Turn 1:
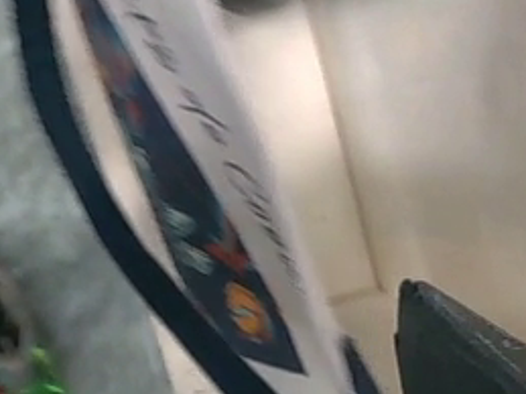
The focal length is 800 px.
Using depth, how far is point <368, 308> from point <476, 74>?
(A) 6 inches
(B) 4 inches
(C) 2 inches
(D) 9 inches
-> (A) 6 inches
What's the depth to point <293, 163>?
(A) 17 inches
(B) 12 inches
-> (A) 17 inches
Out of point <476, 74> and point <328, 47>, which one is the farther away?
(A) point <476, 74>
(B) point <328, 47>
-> (B) point <328, 47>
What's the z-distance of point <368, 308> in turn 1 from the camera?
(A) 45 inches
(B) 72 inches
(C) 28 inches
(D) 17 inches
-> (D) 17 inches
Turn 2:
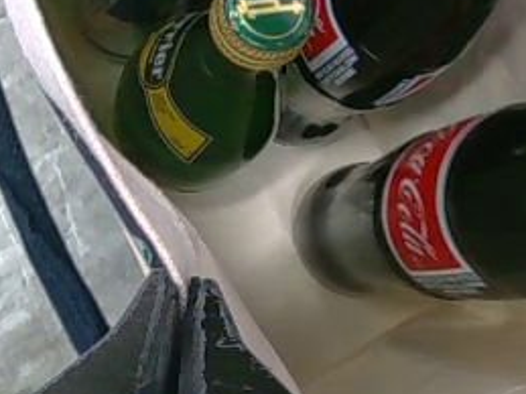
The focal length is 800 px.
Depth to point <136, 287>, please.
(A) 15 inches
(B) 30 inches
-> (A) 15 inches
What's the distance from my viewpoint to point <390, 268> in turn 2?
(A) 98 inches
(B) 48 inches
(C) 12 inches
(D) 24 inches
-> (C) 12 inches
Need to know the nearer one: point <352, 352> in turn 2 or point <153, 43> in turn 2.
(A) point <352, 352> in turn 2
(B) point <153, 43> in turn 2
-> (B) point <153, 43> in turn 2
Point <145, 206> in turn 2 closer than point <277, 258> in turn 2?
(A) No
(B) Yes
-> (B) Yes
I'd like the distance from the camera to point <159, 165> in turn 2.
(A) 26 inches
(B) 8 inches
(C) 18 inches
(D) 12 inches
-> (D) 12 inches
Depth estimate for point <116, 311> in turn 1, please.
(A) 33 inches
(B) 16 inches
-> (B) 16 inches
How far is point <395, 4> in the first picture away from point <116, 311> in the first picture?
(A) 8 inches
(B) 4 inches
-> (A) 8 inches
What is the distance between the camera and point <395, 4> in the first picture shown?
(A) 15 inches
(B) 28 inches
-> (A) 15 inches
